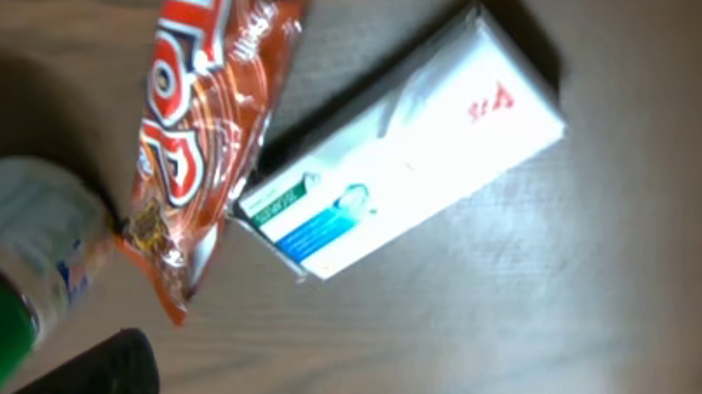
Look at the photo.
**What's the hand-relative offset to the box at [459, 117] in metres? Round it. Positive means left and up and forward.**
[-0.01, 0.00, 0.11]

